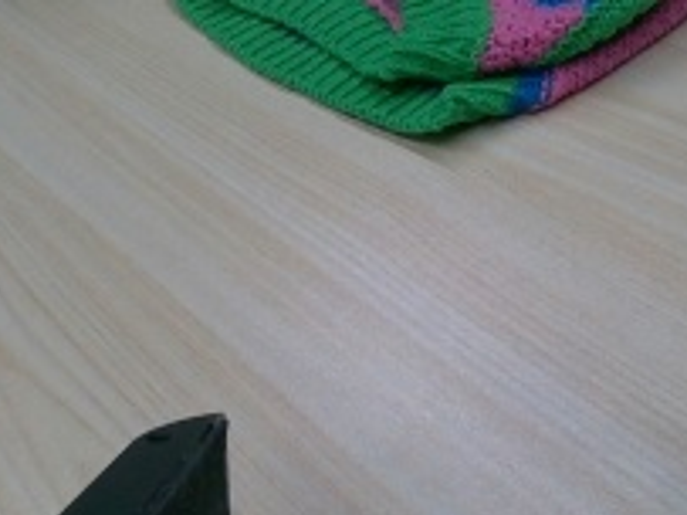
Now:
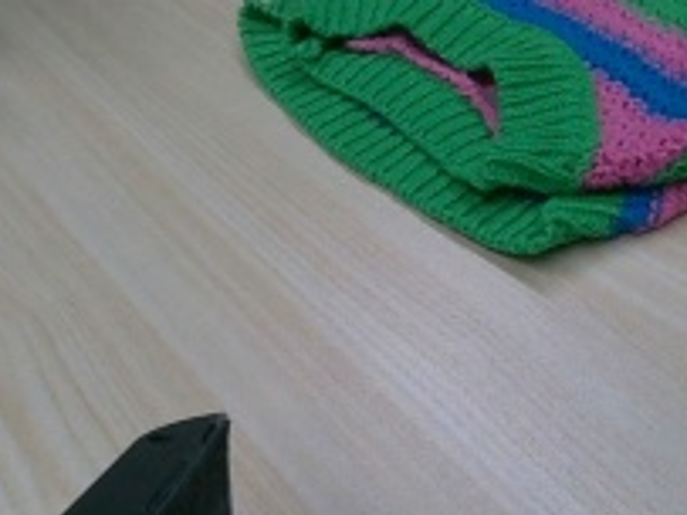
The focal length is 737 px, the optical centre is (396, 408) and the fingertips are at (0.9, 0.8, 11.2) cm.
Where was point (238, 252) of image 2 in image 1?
[168, 157]
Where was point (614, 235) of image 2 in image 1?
[511, 114]
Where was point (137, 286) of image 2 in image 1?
[74, 193]
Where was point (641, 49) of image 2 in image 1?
out of view
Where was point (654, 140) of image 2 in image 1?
[540, 22]
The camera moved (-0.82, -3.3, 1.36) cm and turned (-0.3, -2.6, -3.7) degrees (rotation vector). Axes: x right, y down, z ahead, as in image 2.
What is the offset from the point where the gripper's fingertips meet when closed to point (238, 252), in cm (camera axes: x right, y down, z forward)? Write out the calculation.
Match in image 1: (168, 157)
Lens distortion: small
Corrected for the turn = (168, 157) rotated by (0.3, 2.6, 3.7) degrees = (220, 143)
Disparity in y = 143 - 252 = -109 px
Pixels from centre = 143 - 408 = -265 px
Depth = (focal length · move down - pixels from centre · move ahead) / disparity = (737 · (-3.3) - (-265) · 1.36) / (-109) = (-2432.1 - (-360.4)) / (-109) = -2071.7 / (-109) = 19.0 cm
Right of the camera = (x - centre x) · depth / focal length = (238 - 396) · 19.0 / 737 = -4.1 cm
Down from the camera = (y - centre y) · depth / focal length = (252 - 408) · 19.0 / 737 = -4.0 cm
From the fingertips = (right, down, depth) - fingertips = (-4.1, -4.0, 19.0) - (0.9, 0.8, 11.2) = (-5.0, -4.8, 7.8) cm
Would closing now pinch that exact spot? no
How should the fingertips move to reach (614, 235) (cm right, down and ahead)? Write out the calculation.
Match in image 1: (511, 114)
Lens distortion: small
Corrected for the turn = (511, 114) rotated by (0.3, 2.6, 3.7) degrees = (565, 116)
Disparity in y = 116 - 235 = -119 px
Pixels from centre = 116 - 408 = -292 px
Depth = (focal length · move down - pixels from centre · move ahead) / disparity = (737 · (-3.3) - (-292) · 1.36) / (-119) = (-2432.1 - (-397.12)) / (-119) = -2034.98 / (-119) = 17.1 cm
Right of the camera = (x - centre x) · depth / focal length = (614 - 396) · 17.1 / 737 = 5.1 cm
Down from the camera = (y - centre y) · depth / focal length = (235 - 408) · 17.1 / 737 = -4.0 cm
From the fingertips = (right, down, depth) - fingertips = (5.1, -4.0, 17.1) - (0.9, 0.8, 11.2) = (4.2, -4.8, 5.9) cm
Would closing now pinch that exact spot? no
